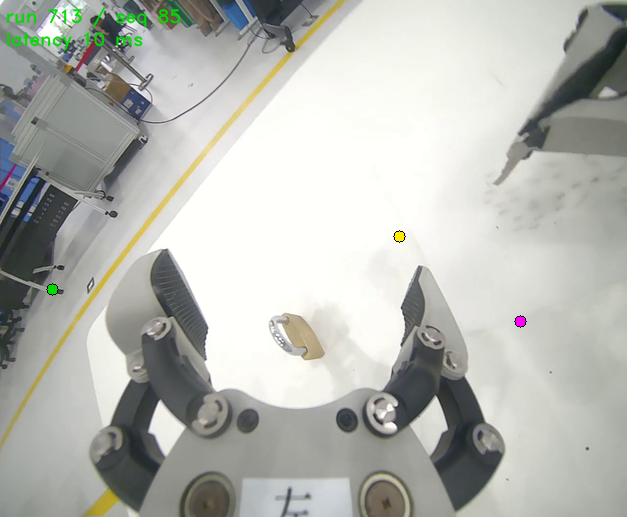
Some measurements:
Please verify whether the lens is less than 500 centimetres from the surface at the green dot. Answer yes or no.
Yes
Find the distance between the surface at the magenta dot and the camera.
Around 16.1 centimetres.
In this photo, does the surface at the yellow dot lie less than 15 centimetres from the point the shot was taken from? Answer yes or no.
No
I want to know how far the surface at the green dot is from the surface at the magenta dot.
They're about 346.6 centimetres apart.
